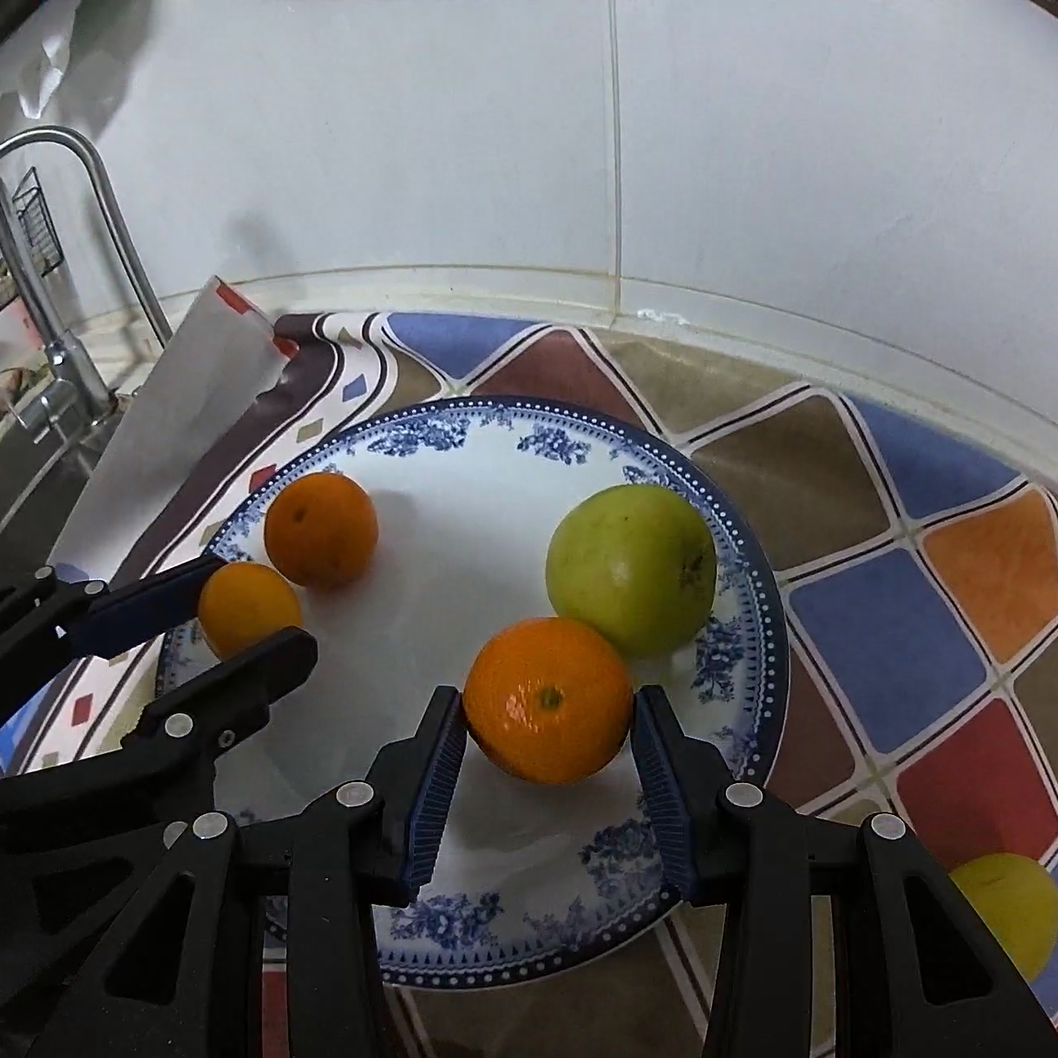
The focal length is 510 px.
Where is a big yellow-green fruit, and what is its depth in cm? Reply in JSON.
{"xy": [633, 559], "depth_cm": 12.4}
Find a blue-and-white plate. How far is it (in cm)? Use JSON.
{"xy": [547, 877], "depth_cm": 11.0}
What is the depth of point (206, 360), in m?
0.22
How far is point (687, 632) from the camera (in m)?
0.13
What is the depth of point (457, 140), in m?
0.16
